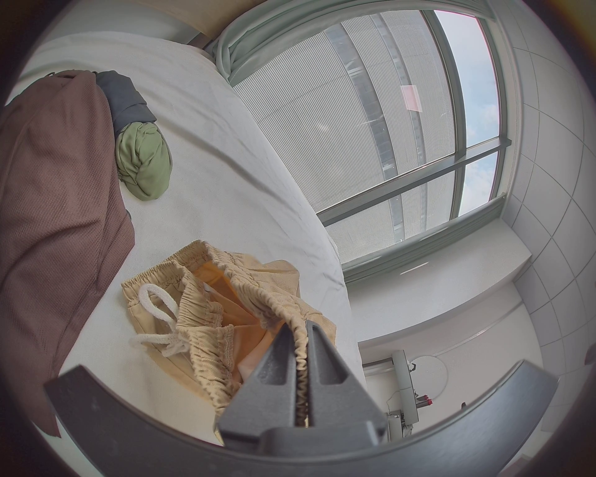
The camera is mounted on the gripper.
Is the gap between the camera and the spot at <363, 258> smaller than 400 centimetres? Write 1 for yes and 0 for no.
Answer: 1
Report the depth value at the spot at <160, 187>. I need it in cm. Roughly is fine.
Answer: approximately 19 centimetres
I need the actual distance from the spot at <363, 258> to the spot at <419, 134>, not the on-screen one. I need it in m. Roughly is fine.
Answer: approximately 1.43 metres
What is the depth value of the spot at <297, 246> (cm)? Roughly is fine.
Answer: approximately 66 centimetres
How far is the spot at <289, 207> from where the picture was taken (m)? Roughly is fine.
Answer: approximately 0.77 metres
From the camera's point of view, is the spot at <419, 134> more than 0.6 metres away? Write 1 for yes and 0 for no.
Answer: 1
